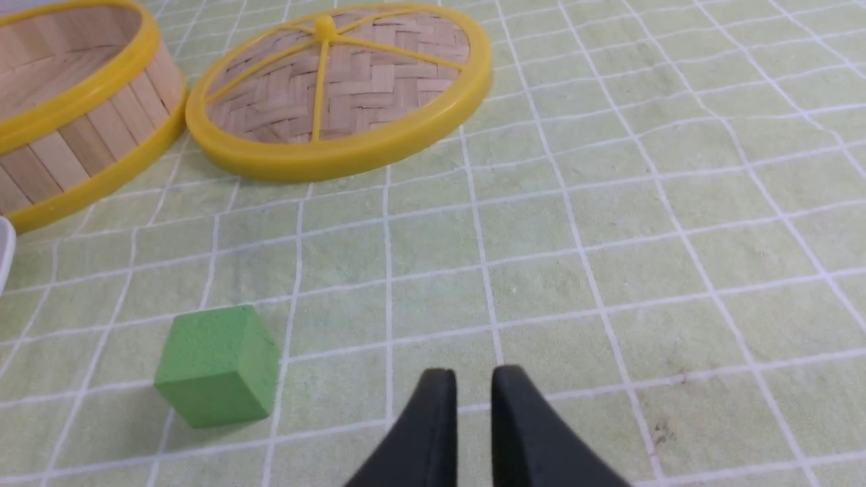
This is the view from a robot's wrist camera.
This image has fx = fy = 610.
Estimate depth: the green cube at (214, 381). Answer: It's roughly 24.4 centimeters from the lens.
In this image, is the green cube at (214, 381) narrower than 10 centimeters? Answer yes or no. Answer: yes
